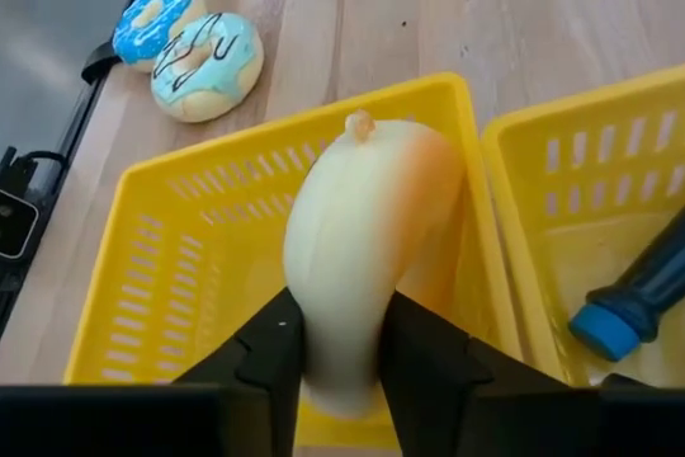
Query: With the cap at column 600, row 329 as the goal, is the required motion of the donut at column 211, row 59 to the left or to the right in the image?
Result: right
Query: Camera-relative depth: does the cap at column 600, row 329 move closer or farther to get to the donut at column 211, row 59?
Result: farther
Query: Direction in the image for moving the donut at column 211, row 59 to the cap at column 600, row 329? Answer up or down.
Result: down
